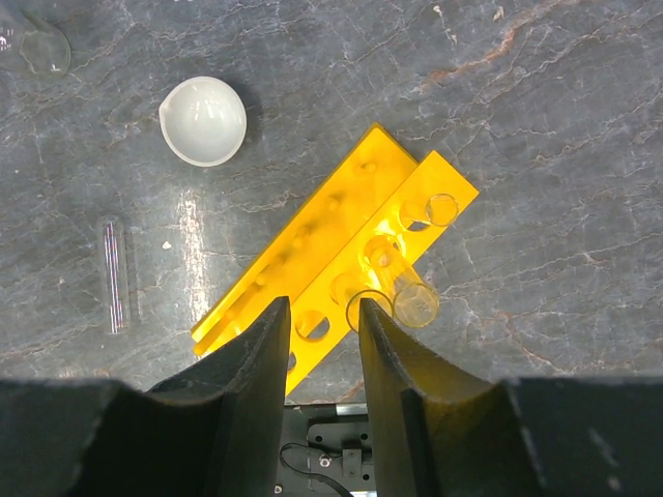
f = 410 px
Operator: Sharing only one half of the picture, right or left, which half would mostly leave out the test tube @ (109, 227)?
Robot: right
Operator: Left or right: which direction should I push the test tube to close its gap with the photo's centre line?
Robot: right
